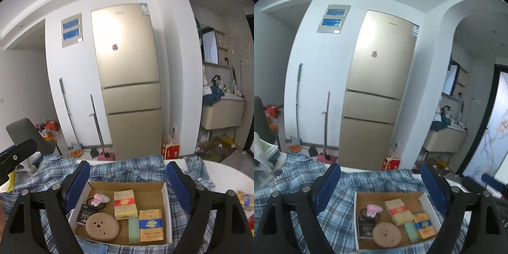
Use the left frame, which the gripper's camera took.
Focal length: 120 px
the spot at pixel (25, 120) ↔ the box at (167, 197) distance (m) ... 1.192
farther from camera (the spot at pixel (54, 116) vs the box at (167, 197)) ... spot at pixel (54, 116)
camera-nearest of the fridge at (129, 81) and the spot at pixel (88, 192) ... spot at pixel (88, 192)
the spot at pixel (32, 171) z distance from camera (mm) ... 374
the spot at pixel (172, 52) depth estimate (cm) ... 110.3
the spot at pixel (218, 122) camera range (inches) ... 45.8
